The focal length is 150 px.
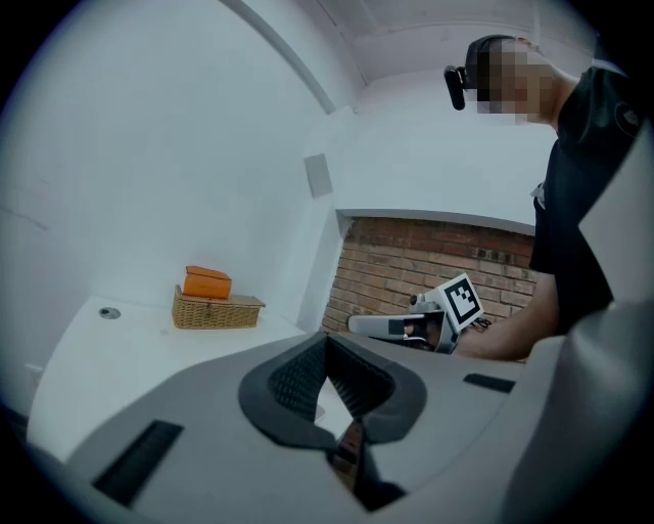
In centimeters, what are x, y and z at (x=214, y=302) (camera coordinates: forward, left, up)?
(41.3, 35.3, -13.0)

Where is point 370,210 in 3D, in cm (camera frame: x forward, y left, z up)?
(73.2, -21.9, 25.3)

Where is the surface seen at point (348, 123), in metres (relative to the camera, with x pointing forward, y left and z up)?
(0.874, -0.159, 0.978)

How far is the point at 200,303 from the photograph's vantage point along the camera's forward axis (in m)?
0.379

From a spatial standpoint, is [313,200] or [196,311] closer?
[196,311]

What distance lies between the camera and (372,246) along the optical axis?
82.5cm

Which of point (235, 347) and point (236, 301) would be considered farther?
point (236, 301)

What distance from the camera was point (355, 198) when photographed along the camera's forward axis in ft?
2.548

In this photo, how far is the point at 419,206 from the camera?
0.592 metres

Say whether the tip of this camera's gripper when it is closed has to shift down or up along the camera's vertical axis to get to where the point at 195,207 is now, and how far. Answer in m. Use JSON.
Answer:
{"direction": "up", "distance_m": 0.239}

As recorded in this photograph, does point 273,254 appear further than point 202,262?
Yes

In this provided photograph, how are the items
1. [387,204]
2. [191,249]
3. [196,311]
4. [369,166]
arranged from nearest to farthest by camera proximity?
1. [196,311]
2. [191,249]
3. [387,204]
4. [369,166]

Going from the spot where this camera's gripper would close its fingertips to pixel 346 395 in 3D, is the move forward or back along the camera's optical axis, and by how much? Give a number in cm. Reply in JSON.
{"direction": "back", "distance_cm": 2.6}

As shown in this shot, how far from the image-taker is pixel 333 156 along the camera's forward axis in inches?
29.47

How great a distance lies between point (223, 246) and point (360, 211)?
2.163 feet

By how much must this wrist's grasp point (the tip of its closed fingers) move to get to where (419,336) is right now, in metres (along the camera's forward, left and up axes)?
(0.059, -0.111, -0.043)

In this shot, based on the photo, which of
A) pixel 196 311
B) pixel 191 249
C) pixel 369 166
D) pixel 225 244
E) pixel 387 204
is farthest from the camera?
pixel 369 166

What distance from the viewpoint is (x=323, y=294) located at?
859 millimetres

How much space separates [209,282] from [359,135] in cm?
120.8

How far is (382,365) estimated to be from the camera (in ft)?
0.207

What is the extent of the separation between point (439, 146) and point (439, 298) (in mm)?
877

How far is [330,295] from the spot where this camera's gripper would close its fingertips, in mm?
784

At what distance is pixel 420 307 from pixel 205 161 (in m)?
0.735

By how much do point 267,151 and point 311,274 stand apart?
61.9cm

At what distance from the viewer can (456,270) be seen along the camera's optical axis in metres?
0.575

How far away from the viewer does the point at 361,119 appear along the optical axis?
929 millimetres

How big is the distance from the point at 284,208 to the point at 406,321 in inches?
28.59
